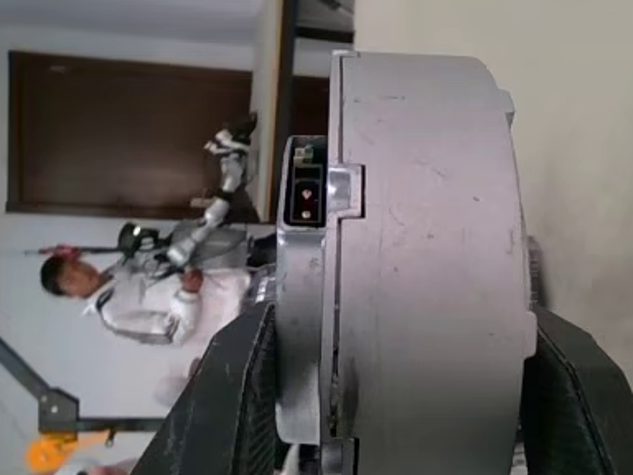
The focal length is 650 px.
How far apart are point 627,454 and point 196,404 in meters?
0.047

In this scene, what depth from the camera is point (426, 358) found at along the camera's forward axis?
82mm

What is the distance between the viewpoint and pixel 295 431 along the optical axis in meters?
0.094

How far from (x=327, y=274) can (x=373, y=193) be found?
0.012 metres

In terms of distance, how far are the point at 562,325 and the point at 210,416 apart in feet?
0.157

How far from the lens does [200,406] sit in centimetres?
7.5

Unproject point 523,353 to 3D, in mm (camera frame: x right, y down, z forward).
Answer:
(26, 14, 81)

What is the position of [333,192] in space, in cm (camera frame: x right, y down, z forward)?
(0.2, -0.6, 8.6)

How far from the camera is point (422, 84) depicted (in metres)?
0.098

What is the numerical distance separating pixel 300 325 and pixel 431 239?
22 millimetres

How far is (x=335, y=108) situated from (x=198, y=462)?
0.052 metres

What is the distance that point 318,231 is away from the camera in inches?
3.66

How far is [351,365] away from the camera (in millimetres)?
82

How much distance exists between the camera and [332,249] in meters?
0.083

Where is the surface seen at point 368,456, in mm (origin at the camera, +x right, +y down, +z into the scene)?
(7, 28, 85)

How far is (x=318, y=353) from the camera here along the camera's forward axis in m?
0.090

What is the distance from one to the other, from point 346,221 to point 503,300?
0.072 ft

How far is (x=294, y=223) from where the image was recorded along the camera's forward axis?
0.095 m
